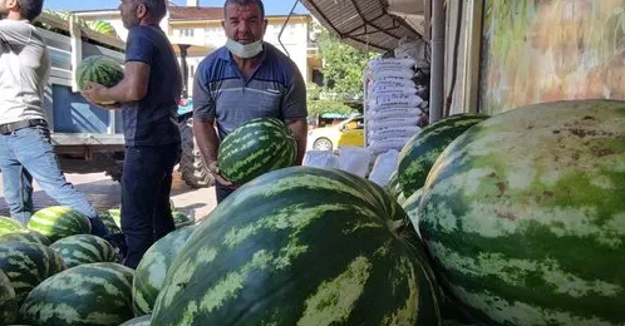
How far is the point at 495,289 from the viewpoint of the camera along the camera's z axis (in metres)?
0.83

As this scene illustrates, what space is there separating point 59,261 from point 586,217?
85.5 inches

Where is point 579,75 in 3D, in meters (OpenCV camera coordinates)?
(1.02, -0.33, 2.27)

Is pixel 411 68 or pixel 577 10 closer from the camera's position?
pixel 577 10

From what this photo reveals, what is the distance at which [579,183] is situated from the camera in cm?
80

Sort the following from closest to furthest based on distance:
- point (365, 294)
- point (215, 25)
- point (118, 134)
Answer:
point (365, 294) < point (118, 134) < point (215, 25)

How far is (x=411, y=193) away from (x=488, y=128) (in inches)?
22.5

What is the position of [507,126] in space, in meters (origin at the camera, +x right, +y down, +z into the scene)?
(0.31, -0.06, 0.95)

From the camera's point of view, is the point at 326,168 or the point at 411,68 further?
the point at 411,68

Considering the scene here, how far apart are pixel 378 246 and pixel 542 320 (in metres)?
0.24

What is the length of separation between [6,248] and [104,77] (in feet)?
11.9

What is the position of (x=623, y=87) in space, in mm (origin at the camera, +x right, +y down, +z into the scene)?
(987, -241, 1894)

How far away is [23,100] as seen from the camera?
4.71m

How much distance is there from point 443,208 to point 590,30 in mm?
1620

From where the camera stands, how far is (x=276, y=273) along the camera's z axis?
2.65ft

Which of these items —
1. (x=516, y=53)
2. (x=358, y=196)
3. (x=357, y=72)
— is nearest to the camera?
(x=358, y=196)

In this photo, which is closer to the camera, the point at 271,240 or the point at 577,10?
the point at 271,240

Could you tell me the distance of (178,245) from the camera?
5.57ft

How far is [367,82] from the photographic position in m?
9.37

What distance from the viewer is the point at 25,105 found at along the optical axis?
4.70 m

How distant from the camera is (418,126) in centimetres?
720

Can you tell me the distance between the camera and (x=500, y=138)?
93 cm

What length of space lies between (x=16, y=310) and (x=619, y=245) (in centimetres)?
171
